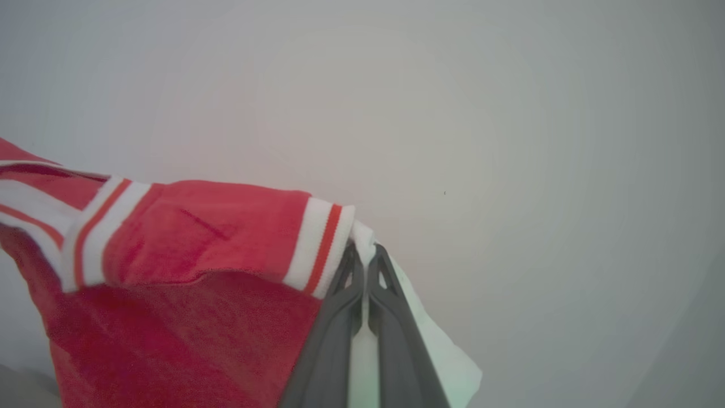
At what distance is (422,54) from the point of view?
9.38 inches

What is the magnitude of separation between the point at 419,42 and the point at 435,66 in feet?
0.079

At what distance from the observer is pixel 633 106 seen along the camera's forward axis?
0.222 meters

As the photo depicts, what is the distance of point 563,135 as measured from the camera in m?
0.233

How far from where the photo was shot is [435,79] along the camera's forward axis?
24.0cm

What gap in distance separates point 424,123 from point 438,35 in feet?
0.241

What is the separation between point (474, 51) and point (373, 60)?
0.085m

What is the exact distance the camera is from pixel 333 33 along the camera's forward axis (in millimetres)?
244

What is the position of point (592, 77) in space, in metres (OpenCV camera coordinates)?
(0.192, -0.105, 0.223)

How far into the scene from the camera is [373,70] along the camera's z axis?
0.245m

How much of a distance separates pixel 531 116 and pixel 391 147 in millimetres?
120

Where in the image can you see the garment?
[186, 254]

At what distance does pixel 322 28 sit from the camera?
24.5 centimetres

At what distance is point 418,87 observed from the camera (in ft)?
0.796

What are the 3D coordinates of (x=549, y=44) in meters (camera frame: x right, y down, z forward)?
(0.155, -0.131, 0.223)
